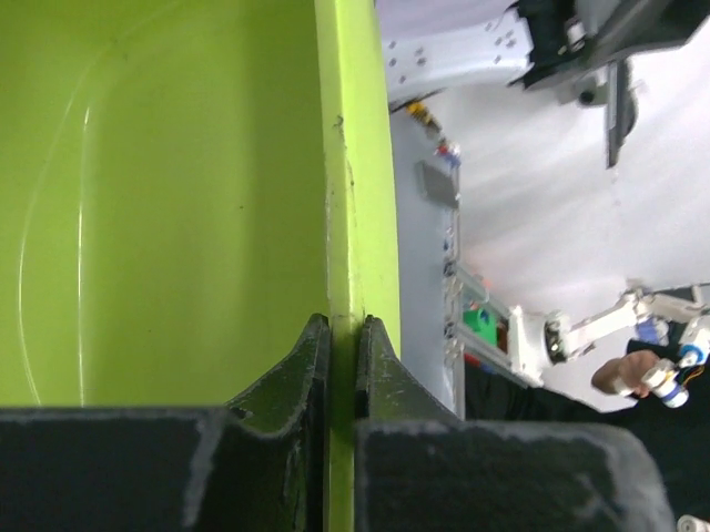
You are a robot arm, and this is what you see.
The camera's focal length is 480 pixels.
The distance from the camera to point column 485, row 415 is 1112 mm.
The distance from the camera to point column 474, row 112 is 1145 mm.
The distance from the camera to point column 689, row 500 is 883 mm.
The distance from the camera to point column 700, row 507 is 873 mm.
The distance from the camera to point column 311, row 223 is 212 mm.
